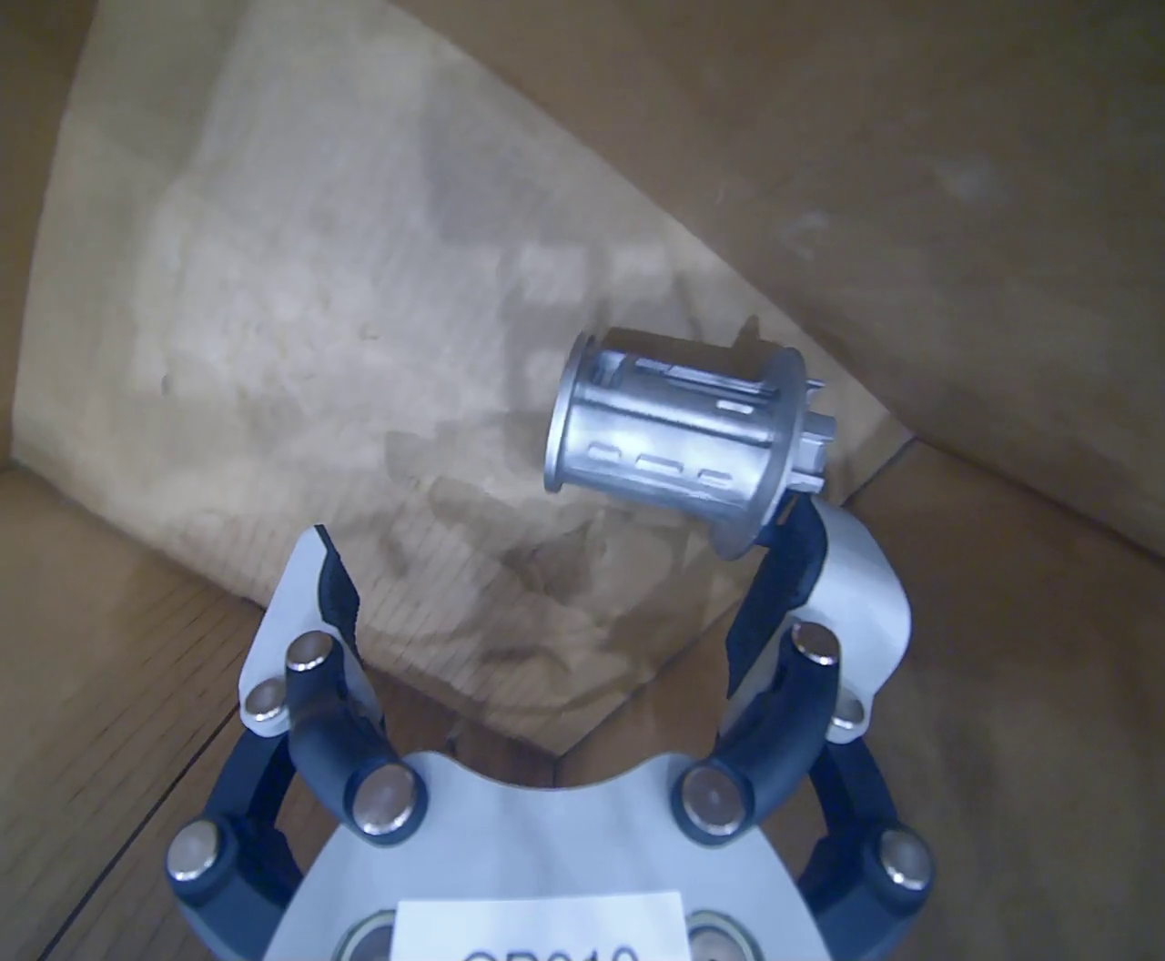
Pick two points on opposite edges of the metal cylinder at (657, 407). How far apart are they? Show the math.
Real size ≈ 7.2 cm
Opposite edges: (562, 372), (824, 471)
Size in pixels = √((824 - 562)² + (471 - 372)²) = 280 px
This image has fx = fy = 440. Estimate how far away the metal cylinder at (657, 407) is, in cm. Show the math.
Distance from the camera = focal length · real size / size in pixels = 440 · 7.2 / 280 = 11.3 cm
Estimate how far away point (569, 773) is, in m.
0.20
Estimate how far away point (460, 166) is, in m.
0.12
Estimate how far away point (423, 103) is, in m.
0.12
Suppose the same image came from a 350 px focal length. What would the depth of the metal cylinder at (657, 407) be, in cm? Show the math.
Distance from the camera = focal length · real size / size in pixels = 350 · 7.2 / 280 = 9.0 cm
